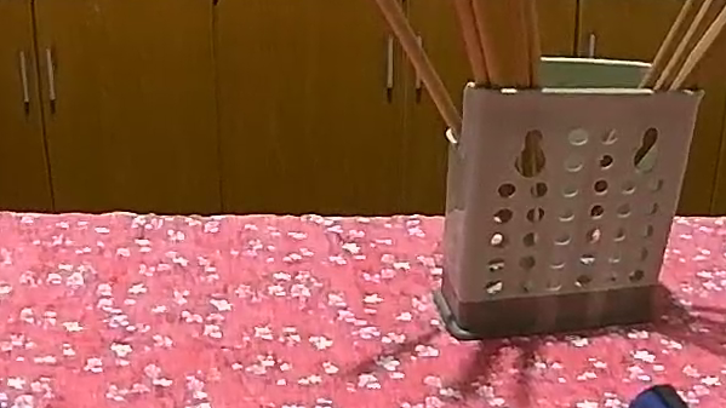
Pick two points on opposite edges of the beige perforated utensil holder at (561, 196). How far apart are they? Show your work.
Physical span ≈ 15.8 cm
Edges: (552, 332), (582, 60)
Span in the image = √((582 − 552)² + (332 − 60)²) = 274 px
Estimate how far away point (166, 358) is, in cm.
38.5
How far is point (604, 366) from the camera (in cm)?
37.6
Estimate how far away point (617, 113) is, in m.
0.358
